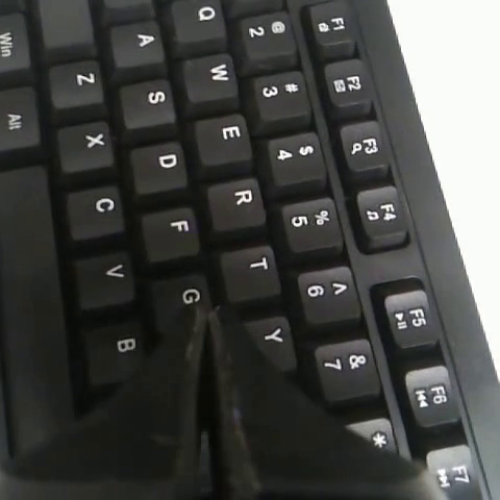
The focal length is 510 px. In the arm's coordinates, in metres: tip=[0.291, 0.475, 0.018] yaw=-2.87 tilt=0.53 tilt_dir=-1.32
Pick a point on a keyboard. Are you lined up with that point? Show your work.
Keyboard: at (140, 160)
Going straight down, the gripper lands at: (205, 368)
Gap right in the picture ≈ -0.019 m
Gap up in the picture ≈ 0.055 m
Picture right, in the arm's axes = (cos(yaw), sin(yaw)) = (cos(-2.87), sin(-2.87)) = (-0.963, -0.268)
Picture up, in the arm's axes = (-sin(yaw), cos(yaw)) = (0.268, -0.963)
Move = gap right × picture right + gap up × picture up = -0.019 × (-0.963, -0.268) + 0.055 × (0.268, -0.963) = (0.033, -0.048) m
New position = tip + move = (0.291, 0.475) + (0.033, -0.048) = (0.324, 0.427) m
Distance to move = √(0.033² + (-0.048)²) = 0.058 m
Lined up (within 0.02 m)? 0.058 ≥ 0.02, so no
